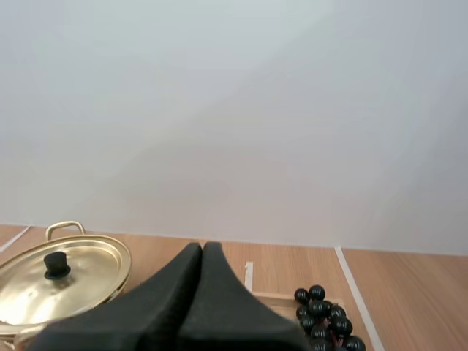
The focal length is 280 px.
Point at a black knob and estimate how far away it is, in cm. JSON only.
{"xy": [57, 267], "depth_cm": 33.4}
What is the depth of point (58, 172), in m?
0.520
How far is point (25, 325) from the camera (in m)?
0.281
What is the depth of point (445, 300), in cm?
41.9
